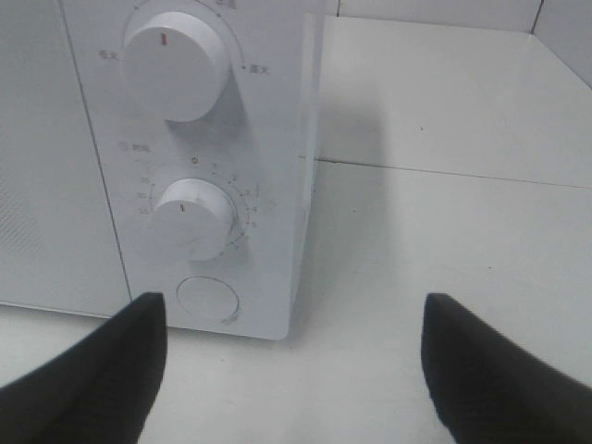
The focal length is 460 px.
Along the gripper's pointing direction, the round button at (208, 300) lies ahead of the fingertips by 12 centimeters.
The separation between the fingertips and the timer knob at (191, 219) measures 10 centimeters.
